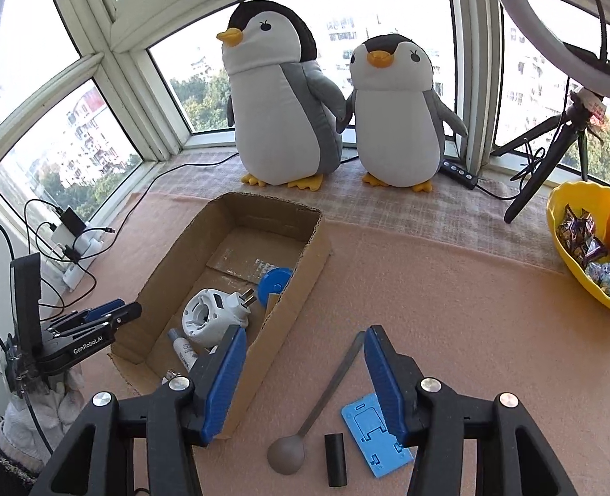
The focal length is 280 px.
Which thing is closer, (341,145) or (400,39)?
(400,39)

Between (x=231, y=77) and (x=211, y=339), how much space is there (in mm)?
349

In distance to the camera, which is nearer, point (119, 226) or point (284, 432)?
point (284, 432)

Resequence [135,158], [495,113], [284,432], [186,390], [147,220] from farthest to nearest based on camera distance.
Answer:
[135,158], [147,220], [495,113], [284,432], [186,390]

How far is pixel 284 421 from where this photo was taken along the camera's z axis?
0.224 meters

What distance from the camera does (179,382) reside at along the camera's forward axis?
0.072 metres

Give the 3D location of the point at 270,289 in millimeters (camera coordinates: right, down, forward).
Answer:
(-37, 45, 296)

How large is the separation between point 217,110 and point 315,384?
60.4 centimetres

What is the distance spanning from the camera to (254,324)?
29.3cm

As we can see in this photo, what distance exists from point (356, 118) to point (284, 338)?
0.285m

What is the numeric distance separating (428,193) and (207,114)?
53.9cm

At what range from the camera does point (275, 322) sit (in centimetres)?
24.0

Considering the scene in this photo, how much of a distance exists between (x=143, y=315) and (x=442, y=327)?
33.9cm

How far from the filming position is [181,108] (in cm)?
59.7

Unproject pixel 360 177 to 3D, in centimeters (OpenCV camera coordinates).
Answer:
(8.6, -10.9, 41.1)

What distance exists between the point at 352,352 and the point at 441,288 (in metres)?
0.118

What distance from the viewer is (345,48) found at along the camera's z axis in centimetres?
33.9

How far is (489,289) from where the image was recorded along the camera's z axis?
0.821 feet

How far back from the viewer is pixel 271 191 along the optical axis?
0.441 metres

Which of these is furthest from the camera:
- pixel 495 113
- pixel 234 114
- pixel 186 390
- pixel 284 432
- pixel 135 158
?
pixel 135 158

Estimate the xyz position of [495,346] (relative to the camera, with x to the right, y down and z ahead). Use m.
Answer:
(0.189, 0.095, 0.212)

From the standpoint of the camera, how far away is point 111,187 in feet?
1.925
